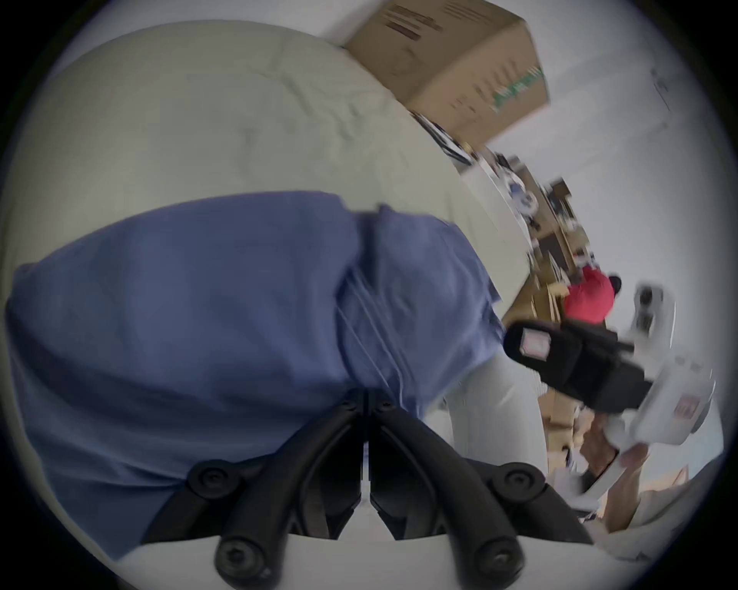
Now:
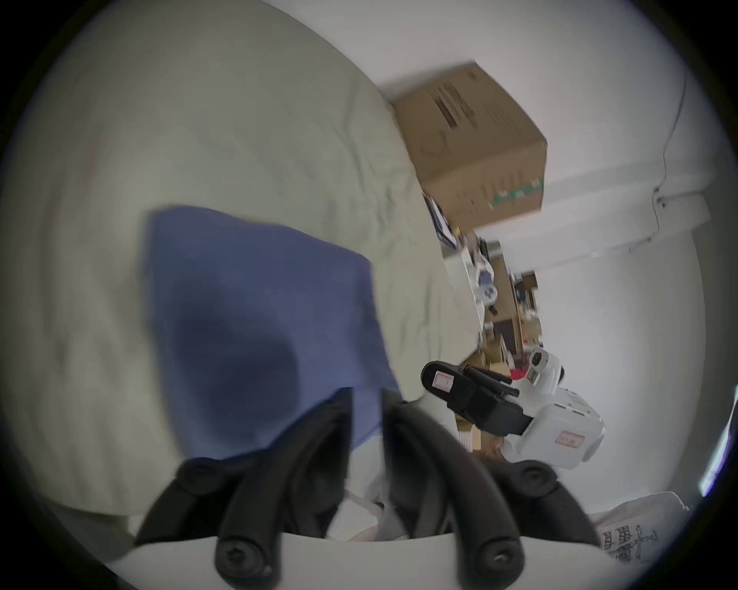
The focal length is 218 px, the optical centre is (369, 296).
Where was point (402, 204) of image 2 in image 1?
[380, 120]
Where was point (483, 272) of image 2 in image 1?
[512, 184]
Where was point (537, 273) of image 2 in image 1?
[566, 179]
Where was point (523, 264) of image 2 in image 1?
[549, 173]
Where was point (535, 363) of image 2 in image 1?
moved
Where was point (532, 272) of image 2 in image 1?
[560, 180]
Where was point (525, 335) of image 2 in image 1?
[572, 247]
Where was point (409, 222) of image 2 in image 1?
[397, 137]
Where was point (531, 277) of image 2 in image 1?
[561, 185]
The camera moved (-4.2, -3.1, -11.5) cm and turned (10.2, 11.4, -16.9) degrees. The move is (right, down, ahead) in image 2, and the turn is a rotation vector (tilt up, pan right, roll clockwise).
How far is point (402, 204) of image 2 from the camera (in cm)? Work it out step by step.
Match in image 1: (380, 120)
Lens distortion: too large to triangulate
Depth ≈ 47.7 cm
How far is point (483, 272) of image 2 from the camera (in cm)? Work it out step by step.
Match in image 1: (512, 184)
Lens distortion: too large to triangulate
Depth ≈ 102.3 cm
